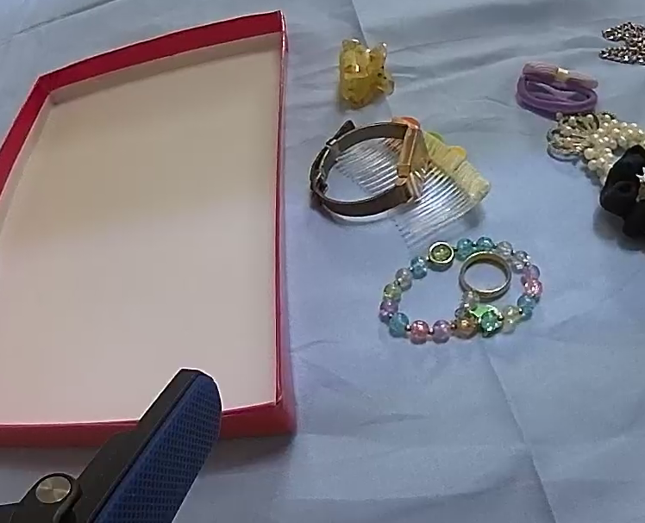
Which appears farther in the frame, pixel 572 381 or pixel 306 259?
pixel 306 259

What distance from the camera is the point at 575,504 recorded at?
6.38 inches

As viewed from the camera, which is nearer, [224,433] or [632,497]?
[632,497]

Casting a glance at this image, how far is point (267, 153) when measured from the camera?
0.999ft

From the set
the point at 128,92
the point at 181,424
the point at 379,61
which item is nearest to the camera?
the point at 181,424

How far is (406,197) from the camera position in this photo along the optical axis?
0.261m

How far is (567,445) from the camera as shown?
177 millimetres

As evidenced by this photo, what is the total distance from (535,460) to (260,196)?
0.190m

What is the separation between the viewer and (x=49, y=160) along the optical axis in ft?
1.136

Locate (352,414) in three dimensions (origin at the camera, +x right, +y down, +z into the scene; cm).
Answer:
(1.0, 6.1, 20.7)

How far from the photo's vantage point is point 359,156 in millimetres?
292

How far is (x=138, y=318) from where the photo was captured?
254mm

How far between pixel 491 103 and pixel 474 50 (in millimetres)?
56

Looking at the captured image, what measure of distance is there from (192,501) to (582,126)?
0.909 feet

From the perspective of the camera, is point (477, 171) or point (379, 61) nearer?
point (477, 171)

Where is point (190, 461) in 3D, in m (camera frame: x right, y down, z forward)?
(-0.028, 0.040, 0.102)

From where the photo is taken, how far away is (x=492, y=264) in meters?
0.235

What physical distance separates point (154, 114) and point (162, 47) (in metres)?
0.061

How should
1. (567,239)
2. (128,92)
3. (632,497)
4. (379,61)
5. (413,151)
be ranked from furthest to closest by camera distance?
(128,92) → (379,61) → (413,151) → (567,239) → (632,497)

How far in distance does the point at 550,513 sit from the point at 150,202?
0.257m

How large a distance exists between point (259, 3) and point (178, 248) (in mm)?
245

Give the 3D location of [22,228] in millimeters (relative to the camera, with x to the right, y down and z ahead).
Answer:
(-200, -17, 311)

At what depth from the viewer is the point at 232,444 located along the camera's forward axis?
0.207 meters
